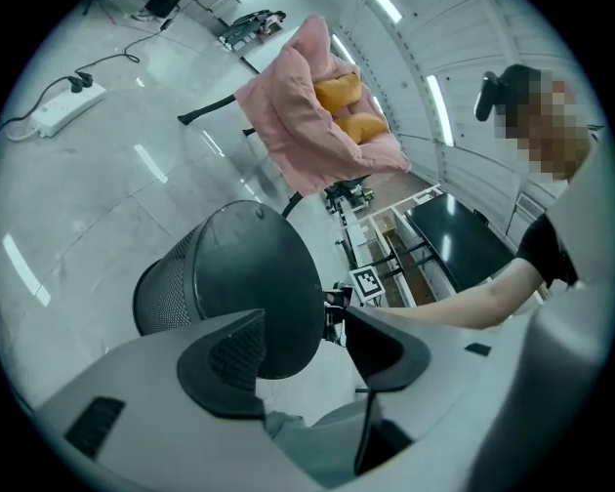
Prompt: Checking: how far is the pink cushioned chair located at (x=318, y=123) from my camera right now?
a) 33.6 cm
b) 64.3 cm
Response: a

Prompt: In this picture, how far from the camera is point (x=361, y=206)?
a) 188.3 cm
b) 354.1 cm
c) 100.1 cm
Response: b

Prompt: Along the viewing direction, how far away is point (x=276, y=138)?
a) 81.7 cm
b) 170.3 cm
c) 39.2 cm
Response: c

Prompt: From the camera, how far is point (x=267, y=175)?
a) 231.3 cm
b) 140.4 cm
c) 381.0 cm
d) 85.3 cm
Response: d

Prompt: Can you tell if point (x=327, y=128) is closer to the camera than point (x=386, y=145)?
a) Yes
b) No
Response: a

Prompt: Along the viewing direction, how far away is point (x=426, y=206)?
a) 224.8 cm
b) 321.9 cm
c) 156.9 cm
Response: c

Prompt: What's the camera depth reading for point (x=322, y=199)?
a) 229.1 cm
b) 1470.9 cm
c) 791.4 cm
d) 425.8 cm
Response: a

